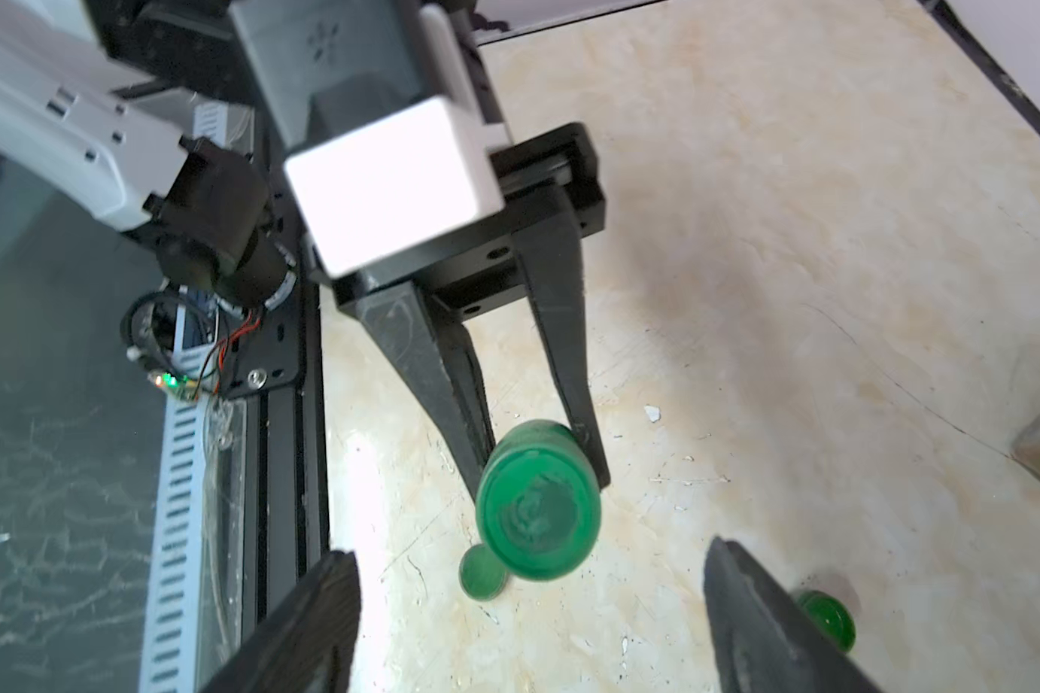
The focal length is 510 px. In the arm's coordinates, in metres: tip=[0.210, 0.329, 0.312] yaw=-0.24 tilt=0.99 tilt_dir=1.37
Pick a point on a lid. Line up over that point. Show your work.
Lid: pixel (538, 516)
Where the gripper would land: (538, 581)
Offset right in the picture ≈ 0.000 m
Offset up in the picture ≈ 0.013 m
Picture right, in the arm's axes = (cos(yaw), sin(yaw)) = (cos(-0.24), sin(-0.24)) = (0.971, -0.238)
Picture up, in the arm's axes = (-sin(yaw), cos(yaw)) = (0.238, 0.971)
Move = offset right × picture right + offset up × picture up = 0.000 × (0.971, -0.238) + 0.013 × (0.238, 0.971) = (0.003, 0.013) m
Goal = tip + move = (0.210, 0.329) + (0.003, 0.013) = (0.213, 0.342) m
Length of the move = √(0.003² + 0.013²) = 0.013 m
Lined up to begin with (within 0.02 m)? 0.013 < 0.02, so yes
